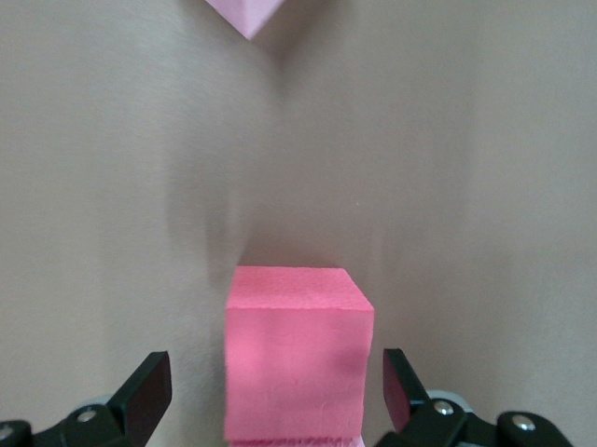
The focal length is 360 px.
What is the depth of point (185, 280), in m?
0.20
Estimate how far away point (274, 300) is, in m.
0.15
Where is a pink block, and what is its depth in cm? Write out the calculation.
Location: (299, 323)
Endpoints: (225, 353), (368, 353)
Span in the image = 368 - 225 = 143 px
True span ≈ 5.6 cm
Distance from the camera = focal length · true span / span in the image = 360 · 5.6 / 143 = 14.1 cm
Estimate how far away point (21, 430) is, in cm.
9.6
